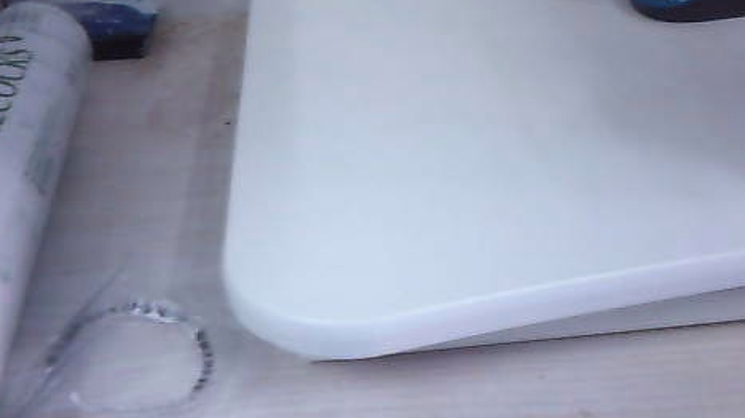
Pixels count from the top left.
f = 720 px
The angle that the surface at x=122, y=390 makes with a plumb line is 90°.
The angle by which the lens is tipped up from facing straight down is 56°.
